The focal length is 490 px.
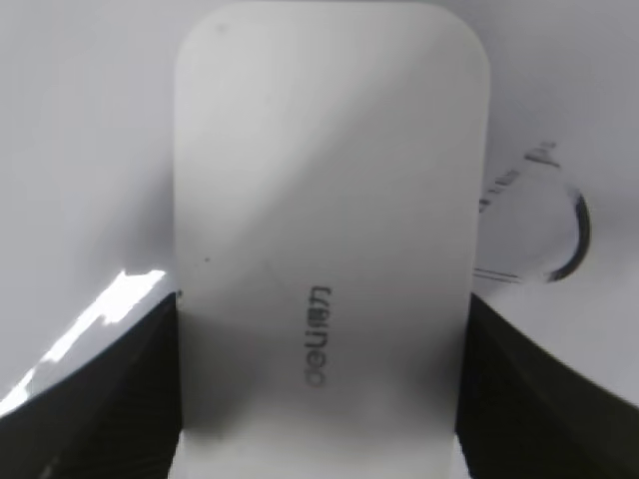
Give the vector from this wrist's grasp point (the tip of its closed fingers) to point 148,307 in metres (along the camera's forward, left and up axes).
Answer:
(0.018, 0.048, 0.001)

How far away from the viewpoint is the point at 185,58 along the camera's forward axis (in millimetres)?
95

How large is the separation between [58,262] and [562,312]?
0.14 metres

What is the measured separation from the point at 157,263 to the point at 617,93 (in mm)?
132

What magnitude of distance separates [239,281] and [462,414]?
5.5cm

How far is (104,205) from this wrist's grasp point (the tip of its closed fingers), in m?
0.06

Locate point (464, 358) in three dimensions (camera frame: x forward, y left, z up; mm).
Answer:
(101, -29, -28)

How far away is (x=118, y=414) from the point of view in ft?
0.25

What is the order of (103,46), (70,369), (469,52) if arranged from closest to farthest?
(469,52), (103,46), (70,369)

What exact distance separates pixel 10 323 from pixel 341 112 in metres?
0.11

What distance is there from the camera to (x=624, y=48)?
129 millimetres

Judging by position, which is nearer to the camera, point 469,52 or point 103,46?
point 469,52

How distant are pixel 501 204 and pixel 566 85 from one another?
3.5cm

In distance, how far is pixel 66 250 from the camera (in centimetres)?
13.3

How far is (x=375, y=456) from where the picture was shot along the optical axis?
107mm

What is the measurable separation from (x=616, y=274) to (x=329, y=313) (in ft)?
0.31

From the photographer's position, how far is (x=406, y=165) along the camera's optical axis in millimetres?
95

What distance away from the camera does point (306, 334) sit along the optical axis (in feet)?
0.33

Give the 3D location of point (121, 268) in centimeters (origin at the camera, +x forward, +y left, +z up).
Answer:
(13.5, 5.5, -1.3)

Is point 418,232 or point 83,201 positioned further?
point 83,201

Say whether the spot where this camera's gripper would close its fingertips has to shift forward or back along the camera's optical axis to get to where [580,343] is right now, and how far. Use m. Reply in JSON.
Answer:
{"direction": "forward", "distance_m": 0.028}

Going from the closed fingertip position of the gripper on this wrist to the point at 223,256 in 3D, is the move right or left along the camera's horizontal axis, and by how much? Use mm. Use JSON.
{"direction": "left", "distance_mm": 19}

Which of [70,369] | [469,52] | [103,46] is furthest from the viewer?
[70,369]

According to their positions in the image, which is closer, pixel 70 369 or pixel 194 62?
pixel 194 62

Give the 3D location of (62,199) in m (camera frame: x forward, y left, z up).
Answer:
(0.129, 0.068, 0.006)

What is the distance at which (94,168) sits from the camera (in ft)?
0.42

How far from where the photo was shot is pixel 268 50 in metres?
0.09
